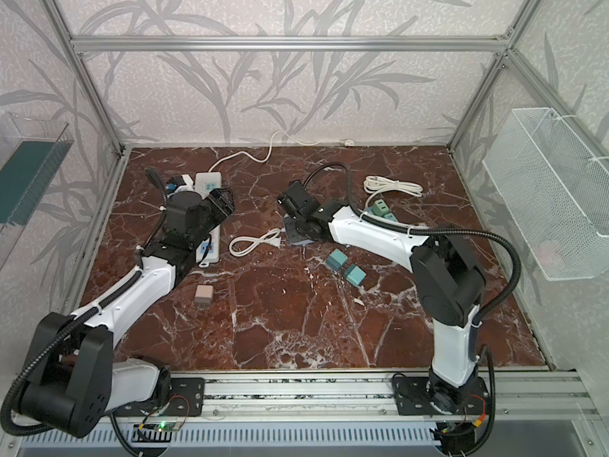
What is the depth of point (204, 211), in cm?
77.0
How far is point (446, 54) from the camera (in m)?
1.032
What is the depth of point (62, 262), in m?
0.970
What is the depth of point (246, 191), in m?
1.126
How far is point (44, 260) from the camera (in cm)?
89.5
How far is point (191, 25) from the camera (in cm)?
95.1
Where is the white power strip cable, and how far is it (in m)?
(348, 143), 1.258 m
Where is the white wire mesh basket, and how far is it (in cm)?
(573, 230), 77.3 cm
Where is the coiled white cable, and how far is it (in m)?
(372, 185), 1.112 m
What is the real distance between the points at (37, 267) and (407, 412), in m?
0.914
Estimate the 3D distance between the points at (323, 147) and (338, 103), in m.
0.170
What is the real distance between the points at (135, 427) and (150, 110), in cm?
87.3
